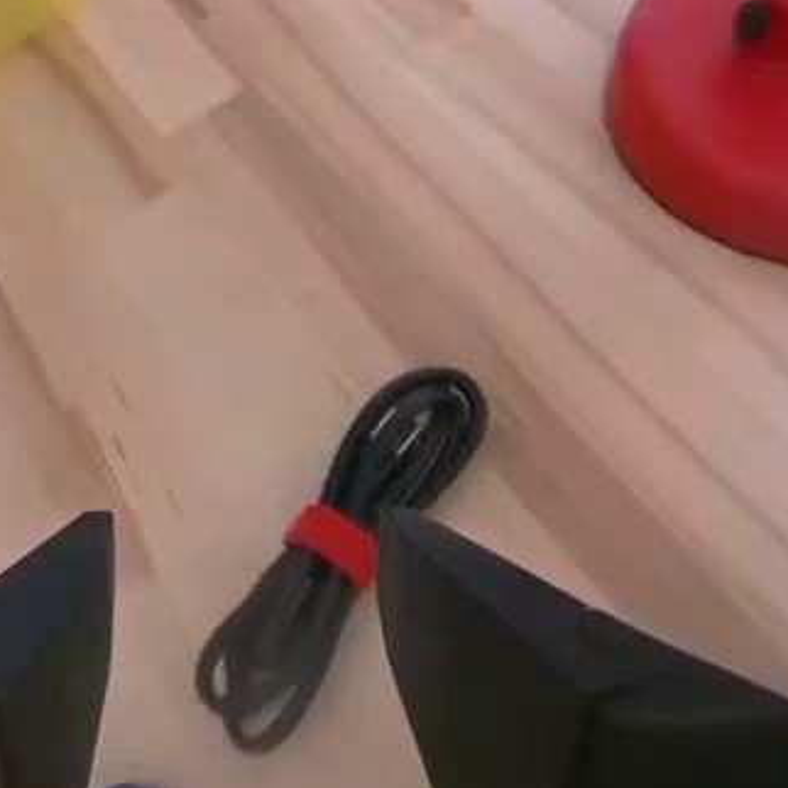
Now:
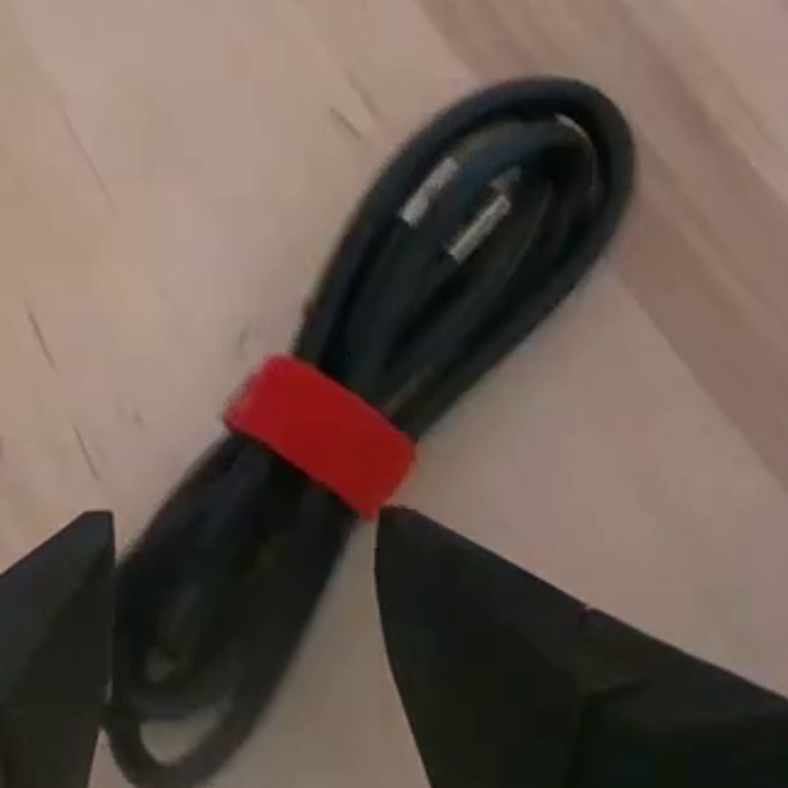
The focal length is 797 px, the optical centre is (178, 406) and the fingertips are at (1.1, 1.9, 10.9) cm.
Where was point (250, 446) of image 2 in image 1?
[299, 550]
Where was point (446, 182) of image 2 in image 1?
[392, 416]
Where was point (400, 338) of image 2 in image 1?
[372, 496]
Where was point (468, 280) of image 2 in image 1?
[404, 468]
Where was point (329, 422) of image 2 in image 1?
[341, 535]
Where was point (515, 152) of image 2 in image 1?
[427, 401]
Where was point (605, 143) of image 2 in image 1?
[472, 399]
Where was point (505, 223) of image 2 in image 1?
[423, 439]
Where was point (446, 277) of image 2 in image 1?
[393, 467]
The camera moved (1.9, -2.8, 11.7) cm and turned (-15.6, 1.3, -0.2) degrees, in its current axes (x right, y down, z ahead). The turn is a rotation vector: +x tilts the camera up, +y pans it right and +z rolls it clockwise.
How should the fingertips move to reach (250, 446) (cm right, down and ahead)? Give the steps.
Match in image 1: (299, 550)
Lens distortion: small
Without the rotation = (299, 550) rotated by (15.6, -1.3, 0.2) degrees = (279, 332)
Disparity in y = 332 - 446 = -114 px
Pixels from centre = 332 - 406 = -74 px
Depth = (focal length * move down - pixels from centre * move ahead) / disparity = (797 * (-2.8) - (-74) * 11.7) / (-114) = (-2231.6 - (-865.8)) / (-114) = -1365.8 / (-114) = 12.0 cm
Right of the camera = (x - centre x) * depth / focal length = (250 - 178) * 12.0 / 797 = 1.1 cm
Down from the camera = (y - centre y) * depth / focal length = (446 - 406) * 12.0 / 797 = 0.6 cm
Offset = (right, down, depth) - fingertips = (1.1, 0.6, 12.0) - (1.1, 1.9, 10.9) = (0.0, -1.3, 1.1) cm
Between the fingers? maybe
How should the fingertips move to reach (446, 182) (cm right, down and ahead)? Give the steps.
Match in image 1: (392, 416)
Lens distortion: small
Without the rotation = (392, 416) rotated by (15.6, -1.3, 0.2) degrees = (380, 196)
Disparity in x = 380 - 446 = -66 px
Pixels from centre = 380 - 178 = 202 px
Depth = (focal length * move right - pixels from centre * move ahead) / disparity = (797 * 1.9 - 202 * 11.7) / (-66) = (1514.3 - 2363.4) / (-66) = -849.1 / (-66) = 12.9 cm
Right of the camera = (x - centre x) * depth / focal length = (446 - 178) * 12.9 / 797 = 4.3 cm
Down from the camera = (y - centre y) * depth / focal length = (182 - 406) * 12.9 / 797 = -3.6 cm
Offset = (right, down, depth) - fingertips = (4.3, -3.6, 12.9) - (1.1, 1.9, 10.9) = (3.2, -5.5, 2.0) cm
Between the fingers? no
